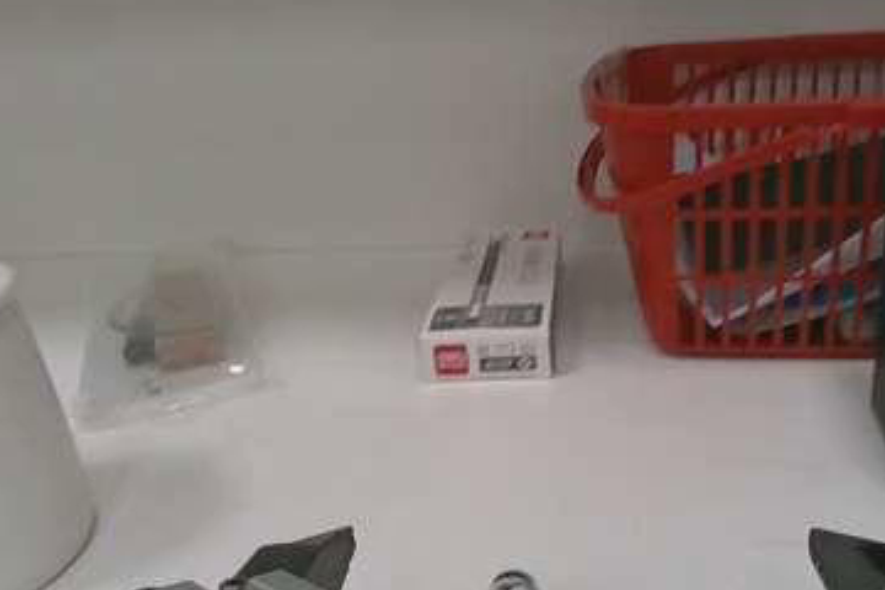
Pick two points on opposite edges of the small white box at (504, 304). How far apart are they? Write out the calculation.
Physical size ≈ 5.7 cm
Edges: (431, 304), (551, 304)
Size in pixels = 551 − 431 = 120 px
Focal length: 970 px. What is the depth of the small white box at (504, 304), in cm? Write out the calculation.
Depth = focal length × physical size / size in pixels = 970 × 5.7 / 120 = 46.1 cm
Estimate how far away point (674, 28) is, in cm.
52.7
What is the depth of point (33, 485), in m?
0.300
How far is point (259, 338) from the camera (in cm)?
48.8
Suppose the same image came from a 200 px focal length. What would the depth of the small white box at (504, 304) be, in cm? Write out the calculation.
Depth = focal length × physical size / size in pixels = 200 × 5.7 / 120 = 9.5 cm
